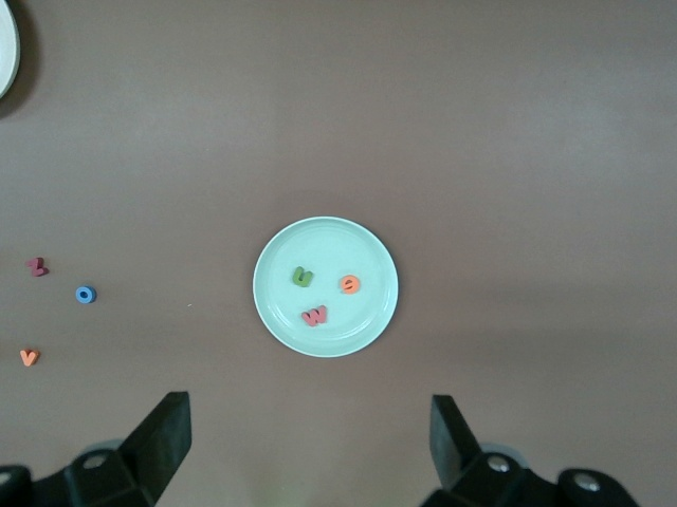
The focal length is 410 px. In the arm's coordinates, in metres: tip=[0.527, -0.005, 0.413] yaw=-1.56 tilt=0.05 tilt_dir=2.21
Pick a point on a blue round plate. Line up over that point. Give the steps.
Blue round plate: at (330, 247)
Spot straight below the gripper: (343, 254)
Gap right in the picture ≈ -0.017 m
Gap up in the picture ≈ 0.009 m
Picture right, in the arm's axes = (cos(yaw), sin(yaw)) = (cos(-1.56), sin(-1.56)) = (0.011, -1.000)
Picture up, in the arm's axes = (-sin(yaw), cos(yaw)) = (1.000, 0.011)
Move = gap right * picture right + gap up * picture up = -0.017 * (0.011, -1.000) + 0.009 * (1.000, 0.011) = (0.009, 0.017) m
Goal = tip + move = (0.527, -0.005) + (0.009, 0.017) = (0.536, 0.012) m
Length of the move = sqrt(0.009^2 + 0.017^2) = 0.019 m
Lined up before moving (within 0.02 m)? 0.019 < 0.02, so yes
